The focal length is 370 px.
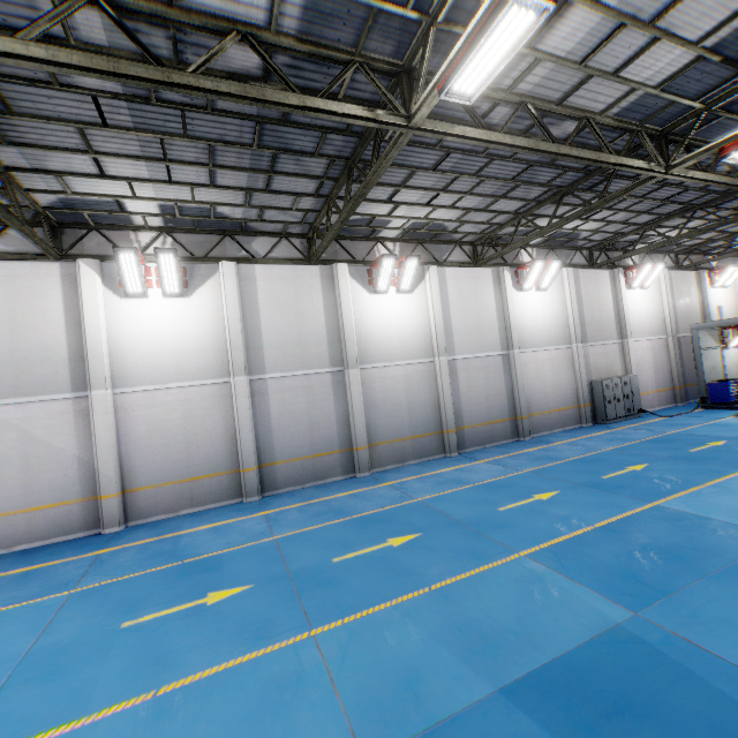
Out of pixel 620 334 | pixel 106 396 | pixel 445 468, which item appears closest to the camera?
pixel 106 396

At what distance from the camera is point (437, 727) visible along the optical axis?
3750 millimetres

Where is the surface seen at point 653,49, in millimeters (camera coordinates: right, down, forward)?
(5380, -6057, 6984)

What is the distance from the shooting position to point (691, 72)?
770 centimetres

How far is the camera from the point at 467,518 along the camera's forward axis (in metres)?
8.84

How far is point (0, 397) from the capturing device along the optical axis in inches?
397

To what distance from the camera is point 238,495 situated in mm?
12203

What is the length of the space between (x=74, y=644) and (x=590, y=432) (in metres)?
18.4

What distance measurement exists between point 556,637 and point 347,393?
9.87m

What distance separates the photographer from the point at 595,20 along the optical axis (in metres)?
6.24

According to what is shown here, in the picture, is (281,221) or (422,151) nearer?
(422,151)

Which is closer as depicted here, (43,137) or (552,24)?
(552,24)

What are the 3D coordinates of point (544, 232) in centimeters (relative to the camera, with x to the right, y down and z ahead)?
(625, -485, 1311)

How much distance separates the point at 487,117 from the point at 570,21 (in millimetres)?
2280

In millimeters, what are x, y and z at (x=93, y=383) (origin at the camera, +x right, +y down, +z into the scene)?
(-7983, 418, 10711)

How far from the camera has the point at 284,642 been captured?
524 cm

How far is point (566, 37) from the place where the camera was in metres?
6.52

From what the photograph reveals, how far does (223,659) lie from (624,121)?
1359 centimetres

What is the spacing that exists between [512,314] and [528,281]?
5.76 ft

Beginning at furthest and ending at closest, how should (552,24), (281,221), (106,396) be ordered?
(281,221)
(106,396)
(552,24)

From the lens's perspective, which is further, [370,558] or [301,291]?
[301,291]

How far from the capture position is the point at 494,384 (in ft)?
54.2

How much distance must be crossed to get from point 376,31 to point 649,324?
2208 centimetres
